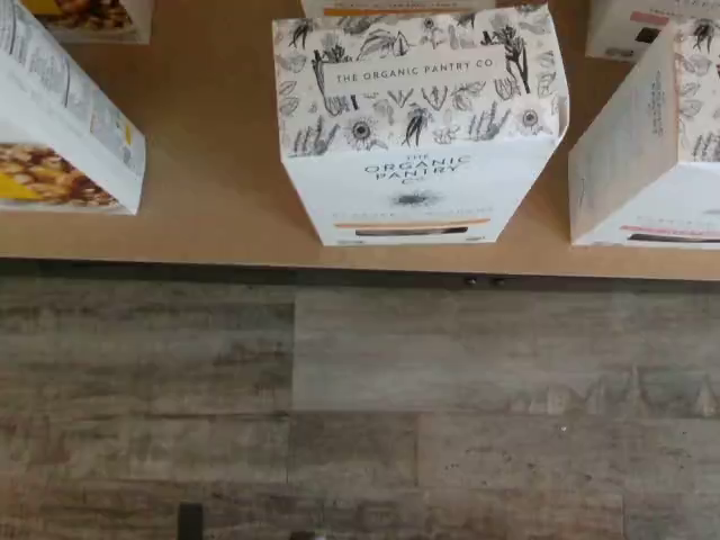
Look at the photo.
1. Depth to the granola box @ (x=69, y=123), please.
368 mm
2. Which has more distance from the camera: the point at (x=134, y=411) or the matching box @ (x=654, y=147)?
the point at (x=134, y=411)
3. Let me know the depth of the shelf lip @ (x=224, y=243).
472 mm
4. Please tell me the depth of the point at (x=143, y=397) as seen from the camera.
528 mm
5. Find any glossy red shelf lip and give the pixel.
can't see any glossy red shelf lip
6. what is distance of the point at (x=500, y=321) to the camera
528 mm
